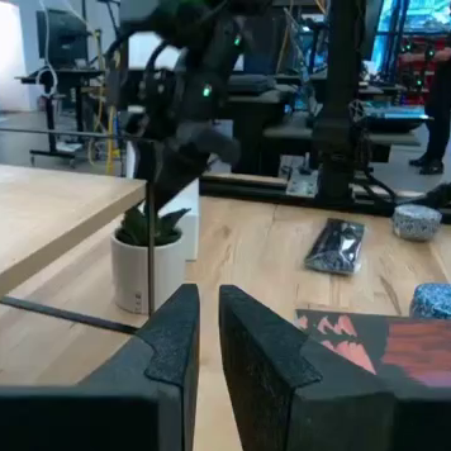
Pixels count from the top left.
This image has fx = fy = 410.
* **the small potted plant at (129,238) L-R distance from jaws:** Left: 2.2 inches.
* **fingertips to the small potted plant at (129,238) along approach axis:** 11.3 inches.
